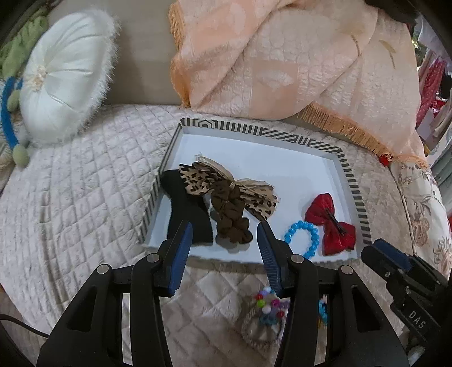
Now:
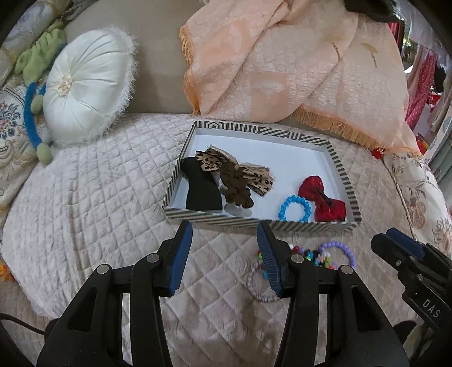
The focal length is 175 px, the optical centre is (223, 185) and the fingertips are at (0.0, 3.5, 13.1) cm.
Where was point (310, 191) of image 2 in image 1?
[319, 216]
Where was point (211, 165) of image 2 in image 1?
[199, 183]
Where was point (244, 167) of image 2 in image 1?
[242, 185]
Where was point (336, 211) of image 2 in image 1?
[346, 239]
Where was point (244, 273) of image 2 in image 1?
[237, 319]
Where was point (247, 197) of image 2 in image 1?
[244, 230]
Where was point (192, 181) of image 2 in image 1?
[175, 203]
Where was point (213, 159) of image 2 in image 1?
[203, 174]
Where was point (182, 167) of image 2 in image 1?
[163, 183]
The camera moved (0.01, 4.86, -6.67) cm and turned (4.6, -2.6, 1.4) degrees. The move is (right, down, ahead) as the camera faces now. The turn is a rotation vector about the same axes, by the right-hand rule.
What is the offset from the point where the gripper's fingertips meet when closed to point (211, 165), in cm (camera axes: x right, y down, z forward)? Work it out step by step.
Same point in image 1: (199, 183)
Lens distortion: small
Corrected for the turn = (199, 183) rotated by (-4.6, 2.6, -1.4) degrees = (207, 198)
Shift in y = 198 − 165 = 33 px
Pixels from centre = 198 − 185 = 13 px
Depth = (focal length × move down − pixels from centre × move ahead) / shift = (175 × 4.86 − 13 × (-6.67)) / 33 = (850.5 − (-86.71)) / 33 = 937.21 / 33 = 28.4 cm
Right of the camera = (x − centre x) × depth / focal length = (211 − 223) × 28.4 / 175 = -1.9 cm
Down from the camera = (y − centre y) × depth / focal length = (165 − 185) × 28.4 / 175 = -3.2 cm
From the fingertips = (right, down, depth) − fingertips = (-1.9, -3.2, 28.4) − (0.0, 3.5, 13.1) = (-1.9, -6.7, 15.3) cm
Between the fingers? no
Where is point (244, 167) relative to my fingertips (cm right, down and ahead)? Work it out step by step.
Same point in image 1: (242, 185)
Lens distortion: small
Corrected for the turn = (242, 185) rotated by (-4.6, 2.6, -1.4) degrees = (250, 199)
Shift in y = 199 − 167 = 32 px
Pixels from centre = 199 − 185 = 14 px
Depth = (focal length × move down − pixels from centre × move ahead) / shift = (175 × 4.86 − 14 × (-6.67)) / 32 = (850.5 − (-93.38)) / 32 = 943.88 / 32 = 29.5 cm
Right of the camera = (x − centre x) × depth / focal length = (244 − 223) × 29.5 / 175 = 3.5 cm
Down from the camera = (y − centre y) × depth / focal length = (167 − 185) × 29.5 / 175 = -3.0 cm
From the fingertips = (right, down, depth) − fingertips = (3.5, -3.0, 29.5) − (0.0, 3.5, 13.1) = (3.5, -6.5, 16.4) cm
Between the fingers? no
